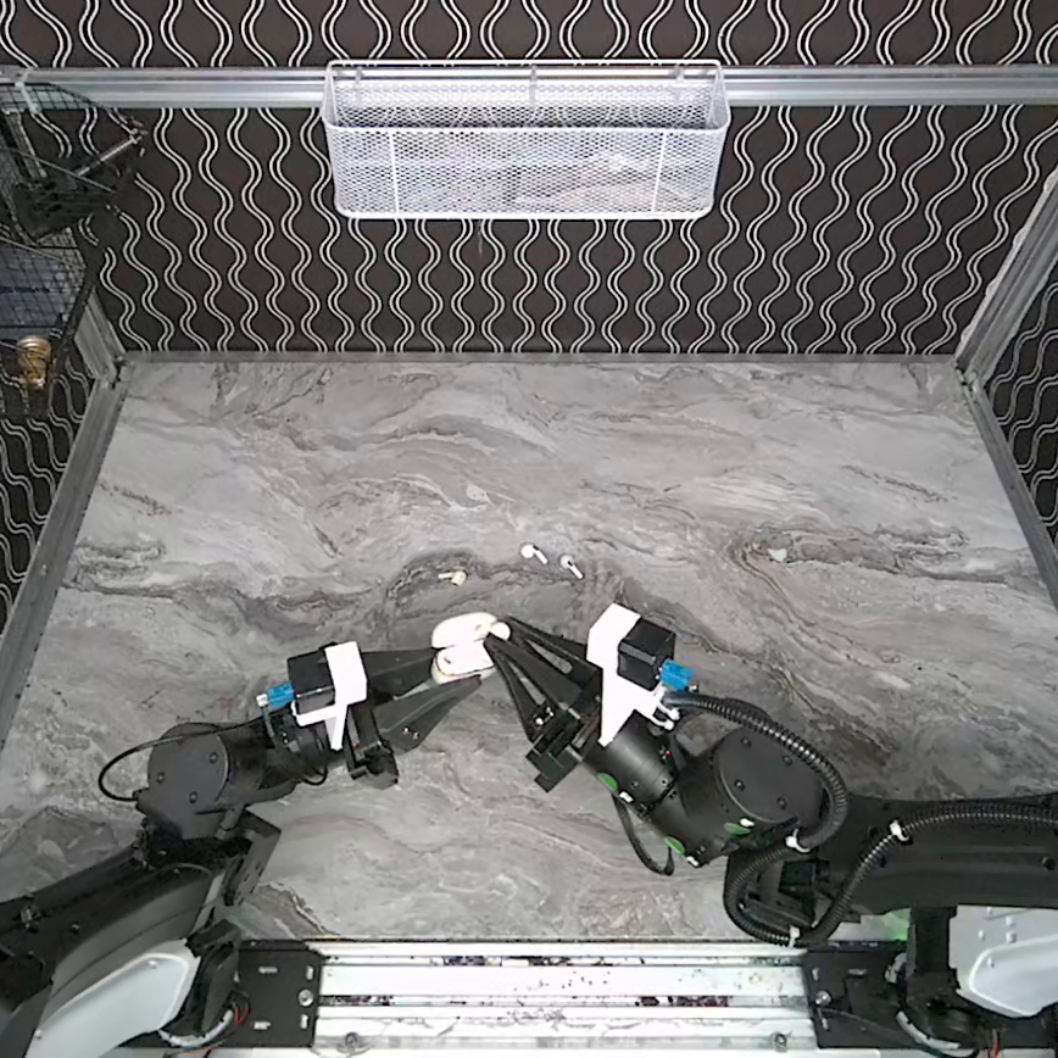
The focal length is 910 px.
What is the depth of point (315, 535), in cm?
105.6
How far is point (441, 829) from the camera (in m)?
0.850
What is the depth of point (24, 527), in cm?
108.0
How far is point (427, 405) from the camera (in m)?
1.183
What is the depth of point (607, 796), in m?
0.613
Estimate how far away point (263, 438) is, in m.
1.145
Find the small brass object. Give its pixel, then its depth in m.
(33, 347), 0.836 m
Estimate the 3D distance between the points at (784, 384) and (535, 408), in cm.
33.6
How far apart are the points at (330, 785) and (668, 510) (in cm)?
48.9
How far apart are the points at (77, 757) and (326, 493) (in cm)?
38.1
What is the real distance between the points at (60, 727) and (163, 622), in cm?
14.1
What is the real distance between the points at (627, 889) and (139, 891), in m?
0.445
